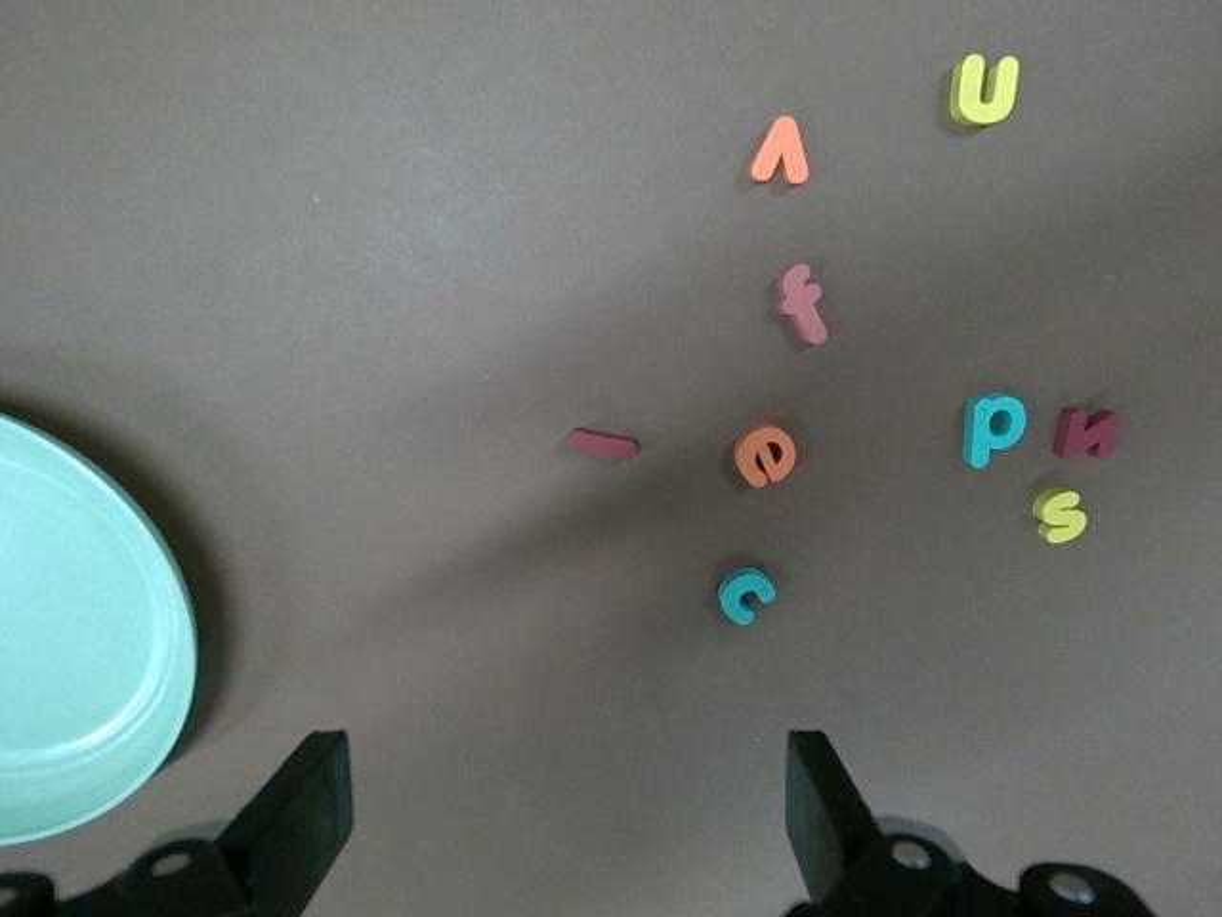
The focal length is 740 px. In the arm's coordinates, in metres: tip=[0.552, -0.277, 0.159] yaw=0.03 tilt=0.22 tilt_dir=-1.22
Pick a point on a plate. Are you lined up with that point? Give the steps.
Plate: pixel (96, 602)
Spot straight below the gripper: (565, 501)
Offset right in the image ≈ -0.199 m
Offset up in the image ≈ -0.033 m
Image right, in the arm's axes = (cos(yaw), sin(yaw)) = (cos(0.03), sin(0.03)) = (1.000, 0.030)
Image up, in the arm's axes = (-sin(yaw), cos(yaw)) = (-0.030, 1.000)
Move = offset right × image right + offset up × image up = -0.199 × (1.000, 0.030) + (-0.033) × (-0.030, 1.000) = (-0.198, -0.039) m
Goal = tip + move = (0.552, -0.277) + (-0.198, -0.039) = (0.354, -0.316) m
Distance to move = √((-0.198)² + (-0.039)²) = 0.202 m
Lined up (within 0.02 m)? 0.202 ≥ 0.02, so no
